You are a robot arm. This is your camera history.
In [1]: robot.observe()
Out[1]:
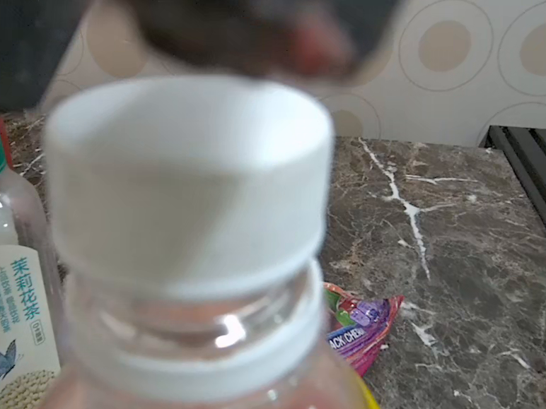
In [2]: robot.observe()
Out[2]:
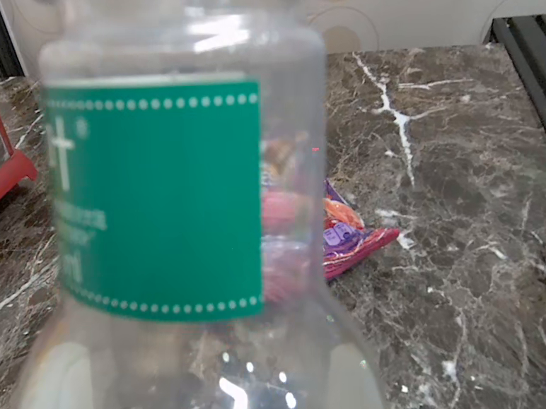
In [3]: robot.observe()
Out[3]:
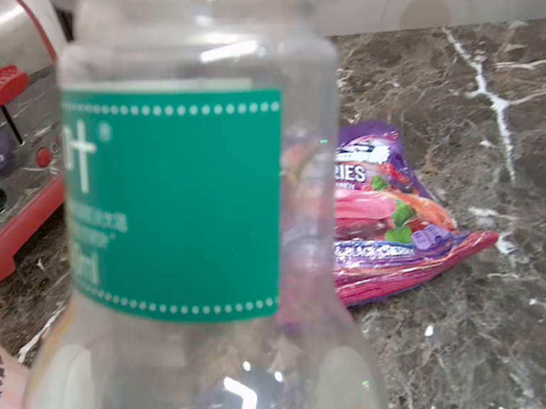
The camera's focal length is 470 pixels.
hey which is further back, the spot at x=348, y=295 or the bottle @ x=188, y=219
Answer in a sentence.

I'd go with the spot at x=348, y=295.

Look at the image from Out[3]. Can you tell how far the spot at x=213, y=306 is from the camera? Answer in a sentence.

I'd say 6.0 centimetres.

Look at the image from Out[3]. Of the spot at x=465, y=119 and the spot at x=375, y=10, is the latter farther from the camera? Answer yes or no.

yes

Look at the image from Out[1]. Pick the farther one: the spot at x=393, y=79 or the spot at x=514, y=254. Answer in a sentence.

The more distant is the spot at x=393, y=79.

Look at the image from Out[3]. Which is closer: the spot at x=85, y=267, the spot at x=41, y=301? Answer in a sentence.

The nearer one is the spot at x=85, y=267.

